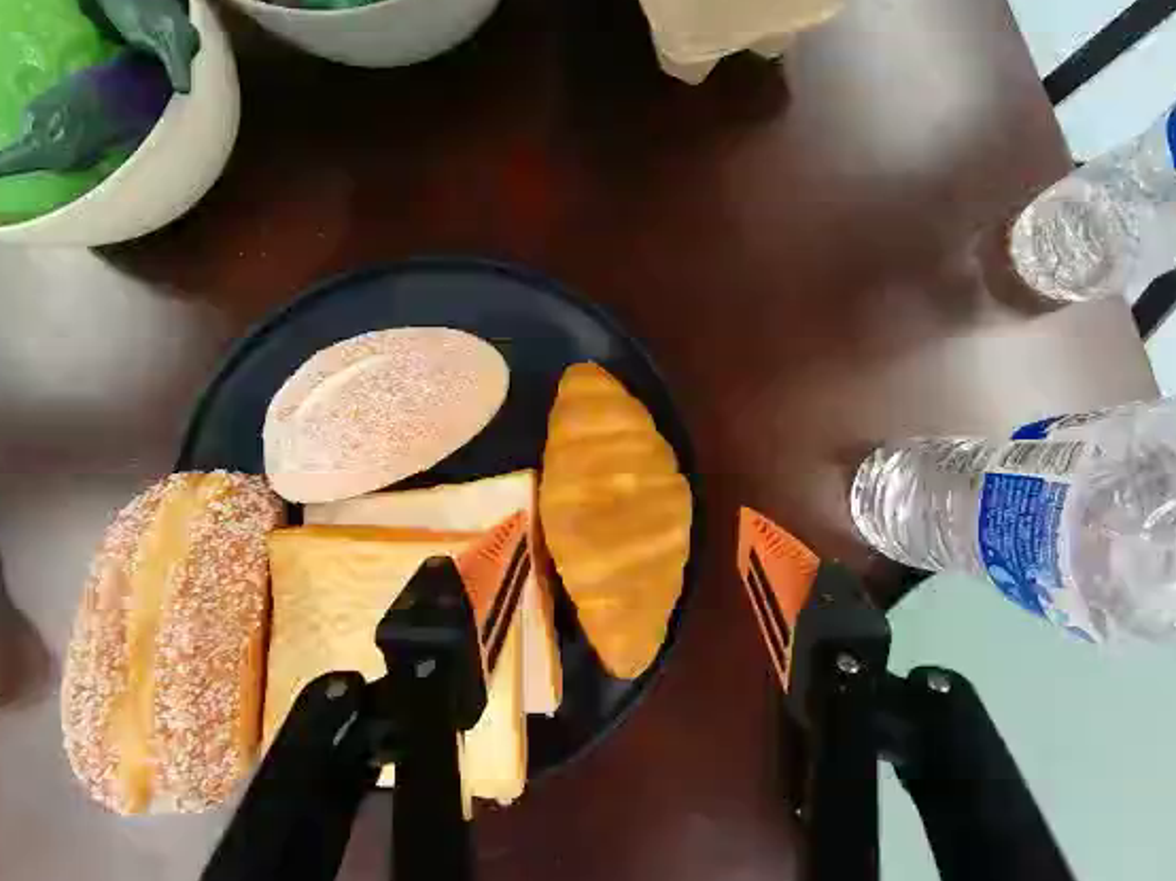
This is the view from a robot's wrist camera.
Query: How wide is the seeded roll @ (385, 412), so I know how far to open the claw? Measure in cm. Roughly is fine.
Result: 6
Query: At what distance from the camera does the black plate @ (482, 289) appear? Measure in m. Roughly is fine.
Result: 0.25
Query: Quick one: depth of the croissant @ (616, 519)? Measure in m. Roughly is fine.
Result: 0.21
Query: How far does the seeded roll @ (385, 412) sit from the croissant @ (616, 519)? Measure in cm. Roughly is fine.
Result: 10
